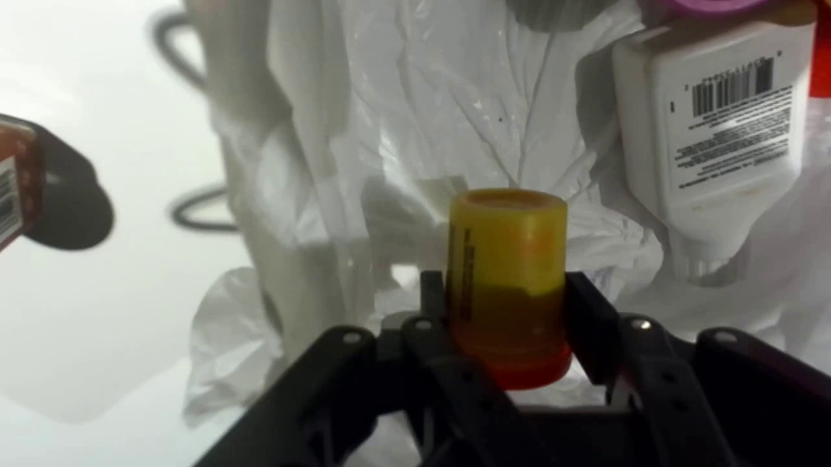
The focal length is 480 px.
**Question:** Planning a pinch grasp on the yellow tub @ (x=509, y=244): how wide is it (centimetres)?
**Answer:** Around 3.6 cm, I'd say.

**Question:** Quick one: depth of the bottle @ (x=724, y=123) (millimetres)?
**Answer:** Maybe 163 mm.

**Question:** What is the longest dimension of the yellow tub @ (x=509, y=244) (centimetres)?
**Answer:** around 6.2 cm

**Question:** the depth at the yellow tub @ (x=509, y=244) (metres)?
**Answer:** It's roughly 0.136 m from the lens.

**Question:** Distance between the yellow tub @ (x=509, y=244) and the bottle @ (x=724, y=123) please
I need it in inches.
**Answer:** Looks like 3.6 in.

